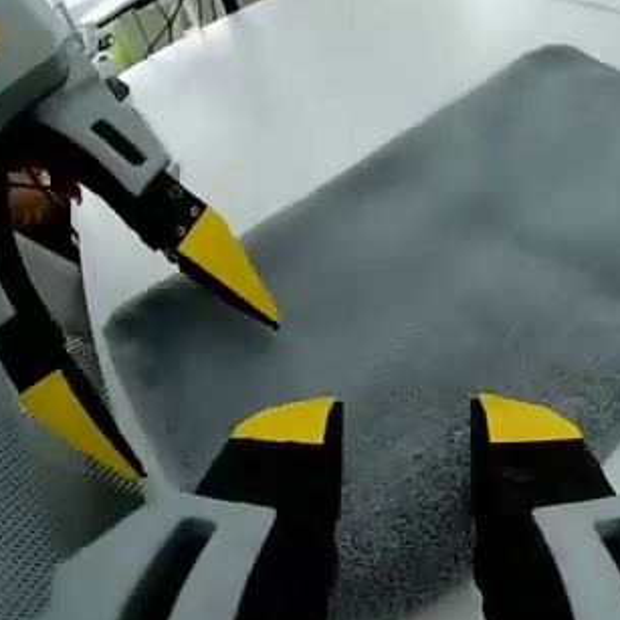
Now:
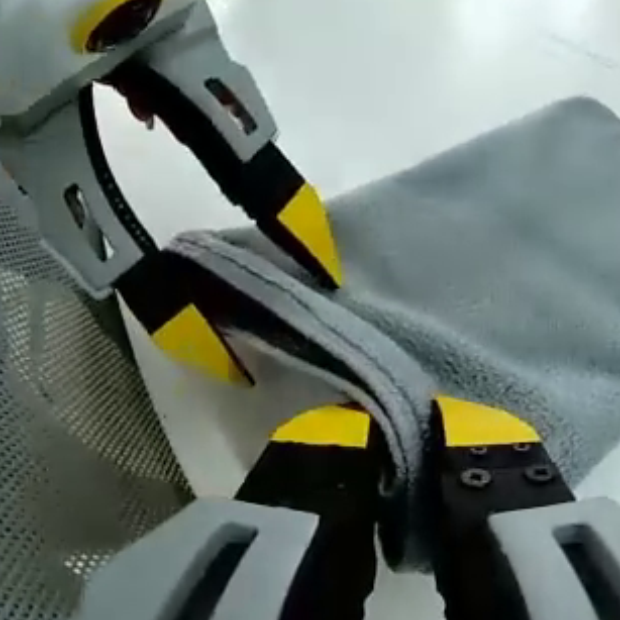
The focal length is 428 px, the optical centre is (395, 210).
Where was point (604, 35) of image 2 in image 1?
out of view
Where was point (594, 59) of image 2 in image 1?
[575, 6]
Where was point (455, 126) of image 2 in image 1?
[414, 113]
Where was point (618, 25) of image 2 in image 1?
out of view
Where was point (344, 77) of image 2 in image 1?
[303, 89]
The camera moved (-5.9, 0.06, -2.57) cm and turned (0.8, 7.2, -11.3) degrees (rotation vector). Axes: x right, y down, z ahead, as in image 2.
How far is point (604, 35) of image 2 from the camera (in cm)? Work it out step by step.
Same point in image 1: out of view, so can't triangulate
Estimated depth ≈ 57.8 cm
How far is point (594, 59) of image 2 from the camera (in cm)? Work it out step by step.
Same point in image 1: (575, 6)
Lens distortion: too large to triangulate
Estimated depth ≈ 48.6 cm
